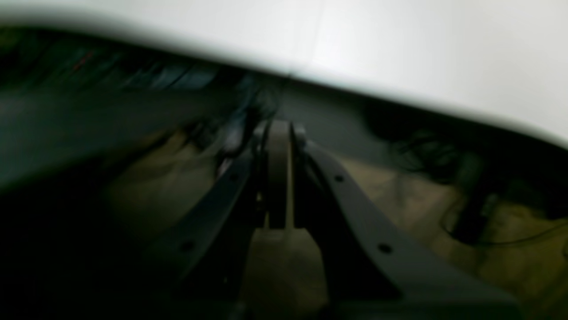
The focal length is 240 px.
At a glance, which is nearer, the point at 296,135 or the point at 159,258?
the point at 159,258

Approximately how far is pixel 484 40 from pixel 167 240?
0.738 ft

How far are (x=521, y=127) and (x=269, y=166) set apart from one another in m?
0.211

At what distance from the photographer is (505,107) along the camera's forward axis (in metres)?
0.180

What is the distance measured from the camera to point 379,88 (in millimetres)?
182

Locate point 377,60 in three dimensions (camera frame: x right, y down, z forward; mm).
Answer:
(68, -73, 176)

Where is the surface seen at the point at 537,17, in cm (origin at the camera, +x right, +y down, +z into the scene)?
(17.2, -9.8, 16.2)

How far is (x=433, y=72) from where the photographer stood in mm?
177

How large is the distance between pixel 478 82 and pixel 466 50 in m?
0.026

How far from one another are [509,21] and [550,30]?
0.030 meters

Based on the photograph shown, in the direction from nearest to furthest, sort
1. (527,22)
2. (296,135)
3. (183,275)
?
(183,275), (296,135), (527,22)

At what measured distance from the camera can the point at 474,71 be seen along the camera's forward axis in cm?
17.4

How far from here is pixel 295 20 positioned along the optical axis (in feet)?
0.562

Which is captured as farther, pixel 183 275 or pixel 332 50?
pixel 332 50

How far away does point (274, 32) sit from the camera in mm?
175

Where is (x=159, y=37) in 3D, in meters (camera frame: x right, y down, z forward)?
(-0.093, -0.092, 0.181)

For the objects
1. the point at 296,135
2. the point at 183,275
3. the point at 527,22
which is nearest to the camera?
the point at 183,275

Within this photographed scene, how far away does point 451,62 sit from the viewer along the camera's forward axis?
174mm

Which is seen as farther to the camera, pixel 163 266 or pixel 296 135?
pixel 296 135

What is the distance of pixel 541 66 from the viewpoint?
0.170m

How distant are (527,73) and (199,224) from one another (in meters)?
0.239

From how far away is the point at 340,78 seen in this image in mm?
182

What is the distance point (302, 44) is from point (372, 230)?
153 mm
